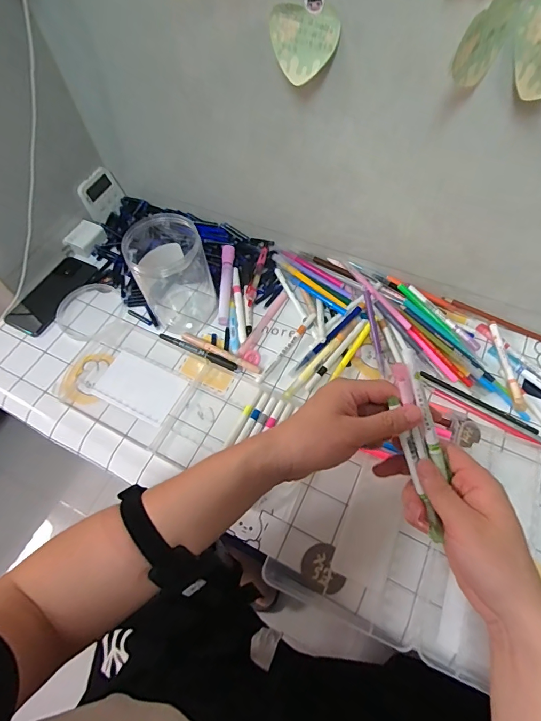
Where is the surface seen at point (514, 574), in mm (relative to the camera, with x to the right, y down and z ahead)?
(178, 154, 302)

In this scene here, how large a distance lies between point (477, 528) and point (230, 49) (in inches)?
21.62

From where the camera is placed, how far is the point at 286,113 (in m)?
0.478

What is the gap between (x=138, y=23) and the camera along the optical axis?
0.484 meters

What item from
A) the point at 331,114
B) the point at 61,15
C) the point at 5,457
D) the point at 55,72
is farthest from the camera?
the point at 5,457

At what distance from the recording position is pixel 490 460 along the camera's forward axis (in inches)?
19.41

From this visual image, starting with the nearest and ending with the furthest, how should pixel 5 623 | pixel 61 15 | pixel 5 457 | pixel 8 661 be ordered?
pixel 8 661 → pixel 5 623 → pixel 61 15 → pixel 5 457

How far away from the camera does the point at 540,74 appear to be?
1.015 feet

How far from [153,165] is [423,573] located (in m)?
0.712

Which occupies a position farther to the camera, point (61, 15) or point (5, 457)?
point (5, 457)

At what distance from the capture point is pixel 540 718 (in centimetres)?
28.8

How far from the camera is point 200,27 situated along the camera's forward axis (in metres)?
0.451

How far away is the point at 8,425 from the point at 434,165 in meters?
1.444

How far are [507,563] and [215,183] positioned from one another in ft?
2.101

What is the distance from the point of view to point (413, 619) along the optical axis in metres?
0.432

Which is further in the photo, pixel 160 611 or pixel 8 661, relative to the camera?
pixel 160 611

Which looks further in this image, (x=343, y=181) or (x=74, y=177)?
(x=74, y=177)

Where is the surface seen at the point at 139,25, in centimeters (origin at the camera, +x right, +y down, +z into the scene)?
(-16.4, -42.2, 48.6)

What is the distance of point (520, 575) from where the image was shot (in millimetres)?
301

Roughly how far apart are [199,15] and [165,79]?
0.384ft

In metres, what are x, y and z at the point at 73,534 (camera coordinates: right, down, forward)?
(-0.164, 0.143, 0.354)

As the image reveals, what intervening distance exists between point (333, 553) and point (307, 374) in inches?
8.58

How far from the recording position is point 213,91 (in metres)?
0.516
